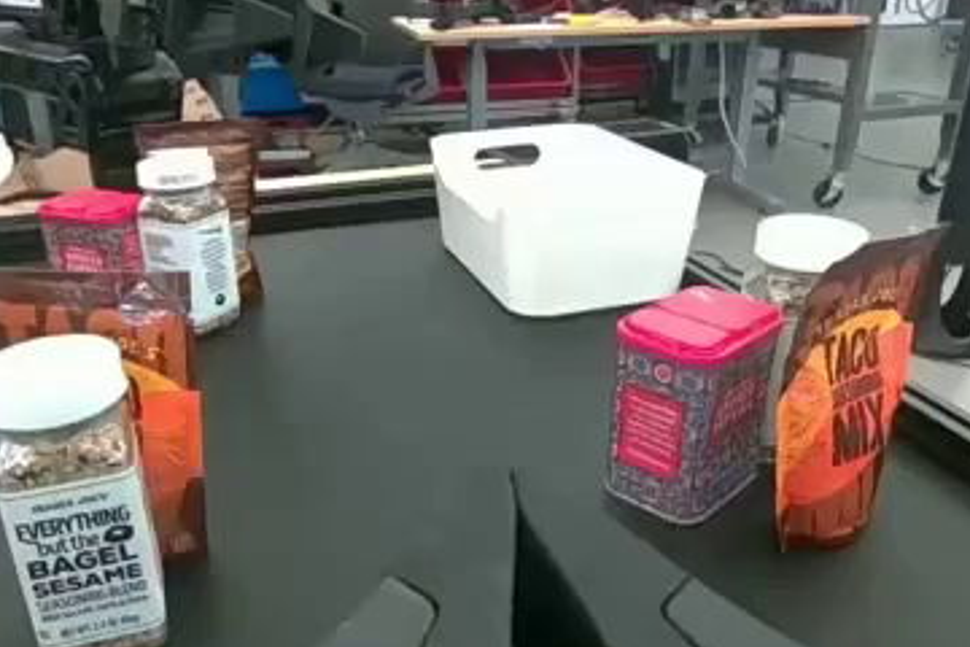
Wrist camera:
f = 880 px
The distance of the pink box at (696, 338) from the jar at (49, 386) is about 0.232 metres.
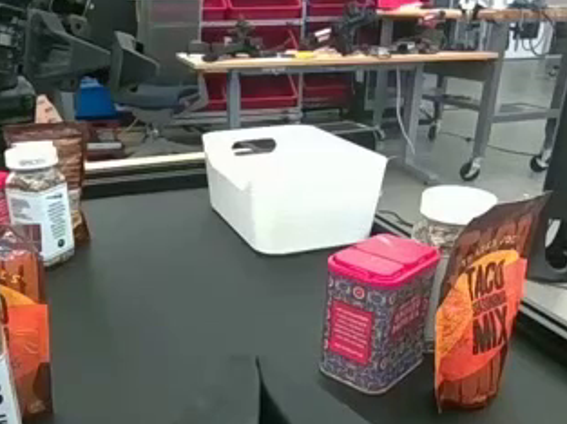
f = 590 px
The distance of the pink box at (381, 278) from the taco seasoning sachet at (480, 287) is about 0.055 metres.
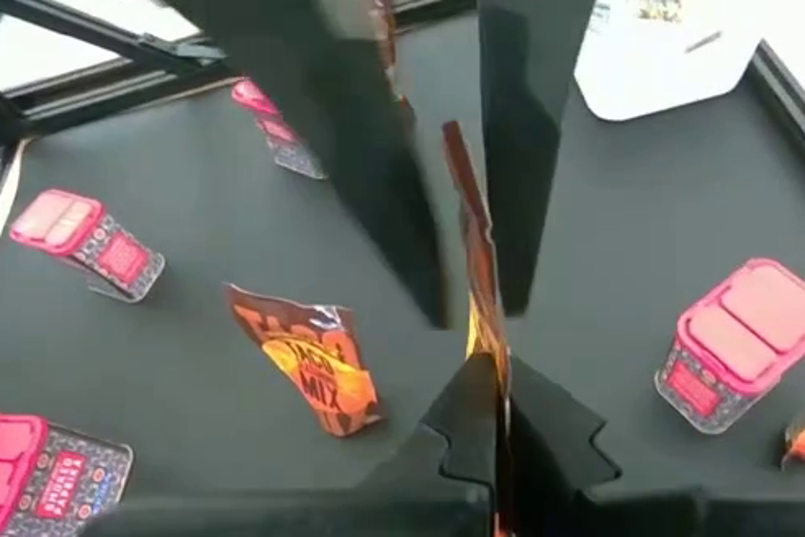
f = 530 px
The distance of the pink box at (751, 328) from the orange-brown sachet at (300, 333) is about 0.222 metres.
